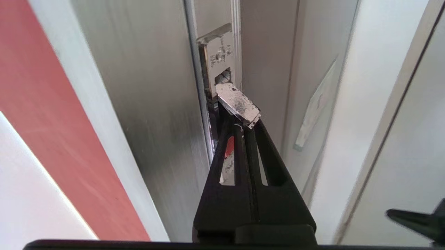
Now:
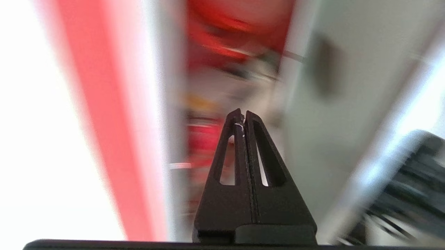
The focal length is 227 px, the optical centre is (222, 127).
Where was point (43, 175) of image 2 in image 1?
out of view
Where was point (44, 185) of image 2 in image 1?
out of view
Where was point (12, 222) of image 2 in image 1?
out of view
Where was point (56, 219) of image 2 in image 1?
out of view
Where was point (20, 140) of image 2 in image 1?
out of view
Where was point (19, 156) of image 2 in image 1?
out of view
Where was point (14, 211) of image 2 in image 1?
out of view
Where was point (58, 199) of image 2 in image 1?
out of view
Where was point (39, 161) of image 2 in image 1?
out of view
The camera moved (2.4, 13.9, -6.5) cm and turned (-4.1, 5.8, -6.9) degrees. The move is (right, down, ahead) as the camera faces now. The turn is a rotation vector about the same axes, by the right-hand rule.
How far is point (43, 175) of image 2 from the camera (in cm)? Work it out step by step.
In image 1: out of view, so can't triangulate
Depth ≈ 37.6 cm
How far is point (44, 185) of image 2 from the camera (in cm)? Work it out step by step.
In image 1: out of view, so can't triangulate
Depth ≈ 38.3 cm
